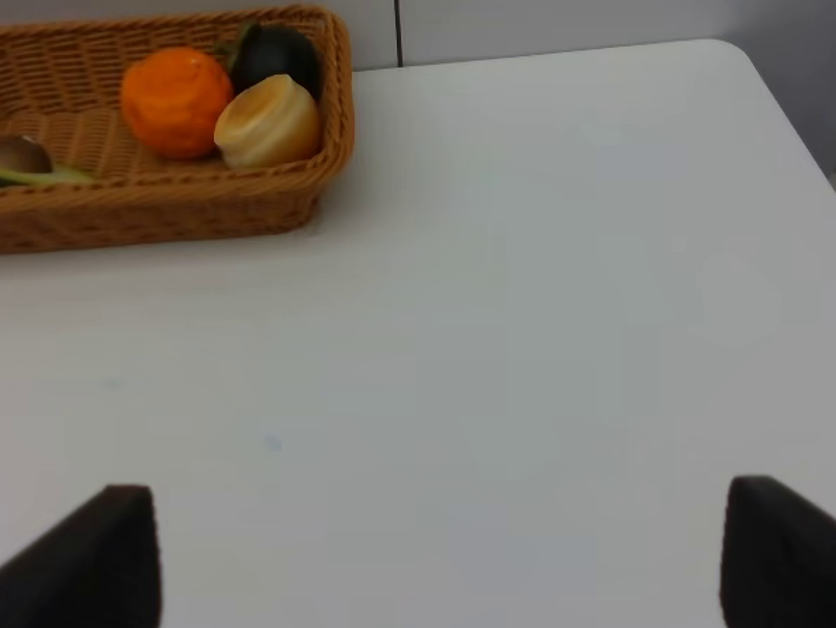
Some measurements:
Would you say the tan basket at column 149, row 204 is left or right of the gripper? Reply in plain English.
In this image, the tan basket at column 149, row 204 sits on the gripper's left.
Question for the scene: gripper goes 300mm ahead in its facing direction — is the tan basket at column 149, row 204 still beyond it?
yes
